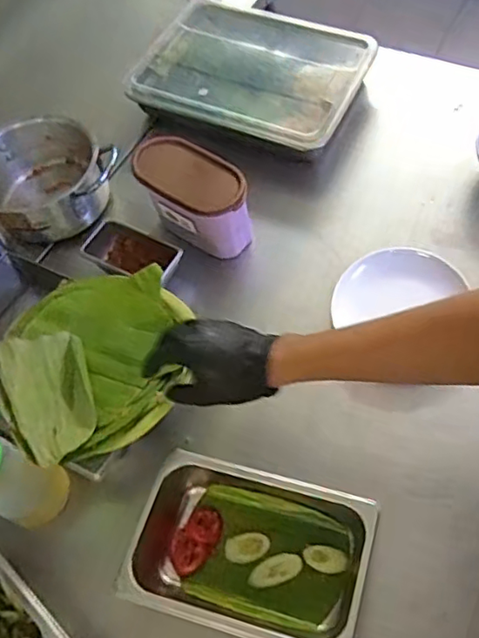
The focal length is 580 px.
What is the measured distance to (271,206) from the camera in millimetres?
977

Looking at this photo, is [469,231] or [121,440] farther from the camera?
[469,231]

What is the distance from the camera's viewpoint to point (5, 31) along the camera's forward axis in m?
1.45

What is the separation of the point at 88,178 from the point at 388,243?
1.574 ft

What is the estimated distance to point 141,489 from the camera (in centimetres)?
80.8

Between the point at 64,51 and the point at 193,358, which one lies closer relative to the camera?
the point at 193,358

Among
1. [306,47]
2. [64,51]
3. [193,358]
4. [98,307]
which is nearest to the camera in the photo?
[193,358]

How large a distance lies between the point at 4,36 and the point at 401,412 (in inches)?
51.96

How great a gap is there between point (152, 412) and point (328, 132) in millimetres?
520

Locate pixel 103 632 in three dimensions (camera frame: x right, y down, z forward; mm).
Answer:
(-157, 373, 742)

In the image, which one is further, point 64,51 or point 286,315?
point 64,51

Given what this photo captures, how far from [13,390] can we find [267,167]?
1.712 ft

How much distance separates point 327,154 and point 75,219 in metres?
0.43

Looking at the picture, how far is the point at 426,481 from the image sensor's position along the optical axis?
0.69m

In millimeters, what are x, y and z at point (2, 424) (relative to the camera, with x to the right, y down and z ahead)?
(-268, 119, 720)

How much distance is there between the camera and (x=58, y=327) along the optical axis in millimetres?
786

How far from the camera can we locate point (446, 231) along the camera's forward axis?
0.84m

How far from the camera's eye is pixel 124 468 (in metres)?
0.80

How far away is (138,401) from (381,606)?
0.35 meters

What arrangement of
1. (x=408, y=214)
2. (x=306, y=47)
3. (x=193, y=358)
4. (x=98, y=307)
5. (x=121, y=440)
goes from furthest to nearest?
1. (x=306, y=47)
2. (x=408, y=214)
3. (x=98, y=307)
4. (x=121, y=440)
5. (x=193, y=358)

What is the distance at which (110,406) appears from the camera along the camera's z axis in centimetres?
71.6

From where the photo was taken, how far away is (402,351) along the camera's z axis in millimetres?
503

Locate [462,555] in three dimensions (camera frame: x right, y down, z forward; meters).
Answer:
(0.256, 0.269, 0.648)
